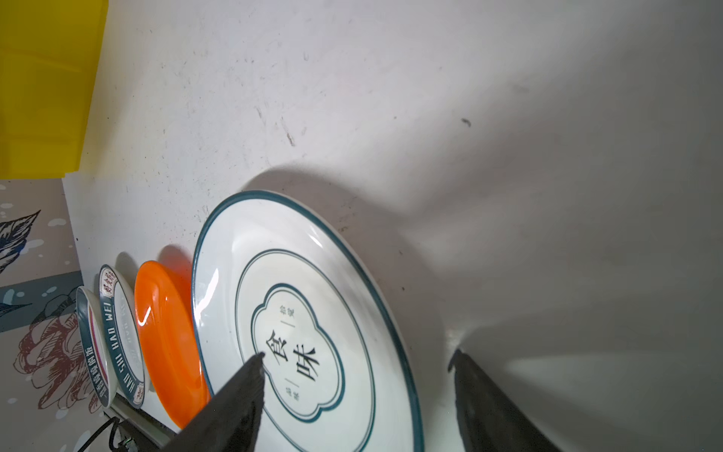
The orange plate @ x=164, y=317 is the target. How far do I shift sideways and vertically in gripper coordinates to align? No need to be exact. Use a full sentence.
In the tool frame, pointing the fingers straight at the orange plate @ x=164, y=317 calls for a shift of 200 millimeters to the left and 112 millimeters down.
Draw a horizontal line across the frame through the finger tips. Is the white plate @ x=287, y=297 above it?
Yes.
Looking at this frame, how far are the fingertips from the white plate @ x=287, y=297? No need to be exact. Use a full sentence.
From the fingertips, the distance to the white plate @ x=287, y=297 comes to 67 millimeters.
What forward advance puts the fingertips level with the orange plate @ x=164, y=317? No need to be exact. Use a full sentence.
To be level with the orange plate @ x=164, y=317, the gripper must still advance 132 millimeters.
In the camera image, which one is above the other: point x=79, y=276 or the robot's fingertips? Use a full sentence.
Point x=79, y=276 appears above the robot's fingertips in the camera image.
